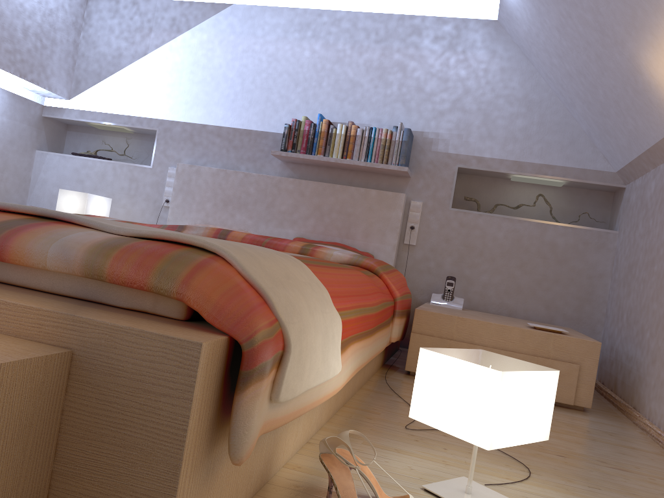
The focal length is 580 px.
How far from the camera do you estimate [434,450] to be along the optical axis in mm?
1685

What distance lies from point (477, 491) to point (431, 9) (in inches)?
130

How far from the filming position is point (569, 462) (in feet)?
5.88

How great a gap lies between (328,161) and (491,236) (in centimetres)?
115

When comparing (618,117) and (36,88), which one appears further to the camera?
(36,88)

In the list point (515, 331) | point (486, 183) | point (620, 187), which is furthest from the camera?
point (486, 183)

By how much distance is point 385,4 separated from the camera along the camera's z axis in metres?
3.91

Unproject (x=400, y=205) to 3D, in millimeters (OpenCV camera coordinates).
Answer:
(442, -283, 3715)

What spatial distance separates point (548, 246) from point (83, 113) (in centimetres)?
352

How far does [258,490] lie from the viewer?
1206 millimetres

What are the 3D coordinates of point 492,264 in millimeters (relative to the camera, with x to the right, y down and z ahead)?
(1022, 97, 3662)

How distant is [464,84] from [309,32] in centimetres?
115

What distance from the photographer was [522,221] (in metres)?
3.63

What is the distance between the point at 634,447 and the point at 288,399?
167 centimetres

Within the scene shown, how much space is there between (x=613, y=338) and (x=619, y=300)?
21cm

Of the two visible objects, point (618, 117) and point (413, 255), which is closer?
point (618, 117)

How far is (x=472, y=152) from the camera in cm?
373

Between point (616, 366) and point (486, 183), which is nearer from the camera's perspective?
point (616, 366)

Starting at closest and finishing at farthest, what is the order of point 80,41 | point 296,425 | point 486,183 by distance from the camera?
point 296,425 < point 486,183 < point 80,41

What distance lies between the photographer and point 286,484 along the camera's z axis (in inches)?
50.0

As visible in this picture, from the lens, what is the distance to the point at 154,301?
998 millimetres

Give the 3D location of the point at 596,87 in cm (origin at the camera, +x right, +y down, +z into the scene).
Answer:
(138, -84, 299)

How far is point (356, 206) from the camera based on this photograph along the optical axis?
12.4ft
